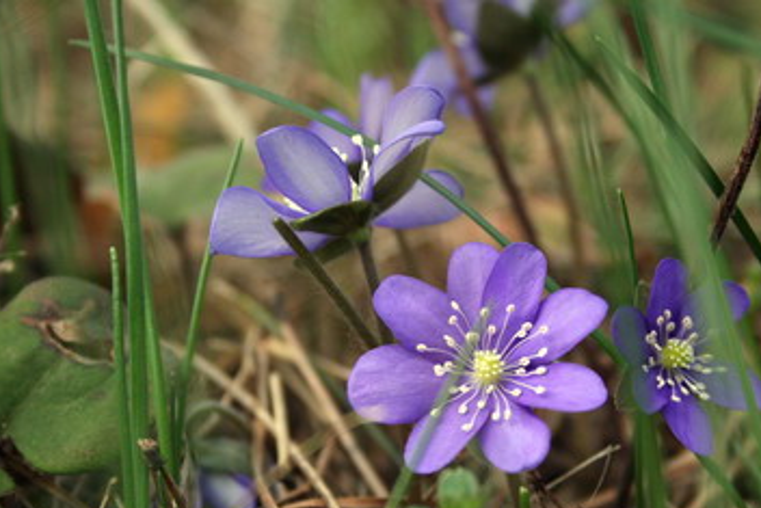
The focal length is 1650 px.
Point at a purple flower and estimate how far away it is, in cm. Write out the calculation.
Location: (478, 359)
Opposite edges: (359, 413), (604, 301)
Span in the image = √((604 - 359)² + (413 - 301)²) = 269 px
Actual span ≈ 2.8 cm
Depth = focal length × actual span / span in the image = 1650 × 2.8 / 269 = 17.2 cm
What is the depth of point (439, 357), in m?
0.177
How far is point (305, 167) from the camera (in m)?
0.173
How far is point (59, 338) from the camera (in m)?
0.198
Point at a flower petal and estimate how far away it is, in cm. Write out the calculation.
Location: (254, 225)
Opposite edges: (212, 217), (327, 241)
Span in the image = √((327 - 212)² + (241 - 217)²) = 117 px
Actual span ≈ 1.2 cm
Depth = focal length × actual span / span in the image = 1650 × 1.2 / 117 = 16.9 cm
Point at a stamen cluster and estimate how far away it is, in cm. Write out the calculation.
Location: (487, 364)
Opposite edges: (461, 429), (515, 305)
Span in the image = √((515 - 461)² + (429 - 305)²) = 135 px
Actual span ≈ 1.4 cm
Depth = focal length × actual span / span in the image = 1650 × 1.4 / 135 = 17.1 cm
